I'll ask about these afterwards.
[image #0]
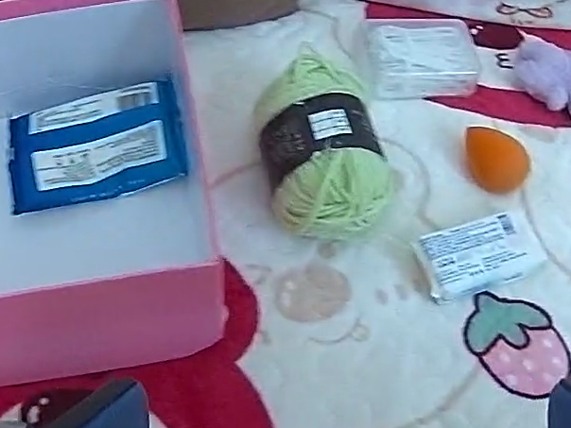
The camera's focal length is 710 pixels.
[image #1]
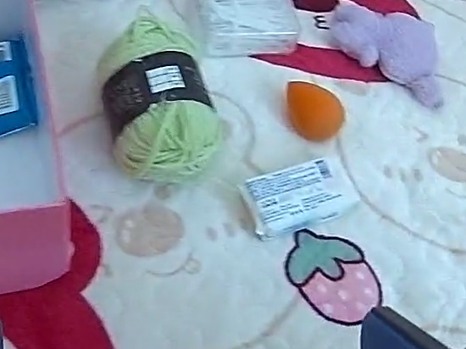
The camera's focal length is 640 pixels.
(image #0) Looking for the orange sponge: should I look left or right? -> right
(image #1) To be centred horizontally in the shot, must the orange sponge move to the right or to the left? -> left
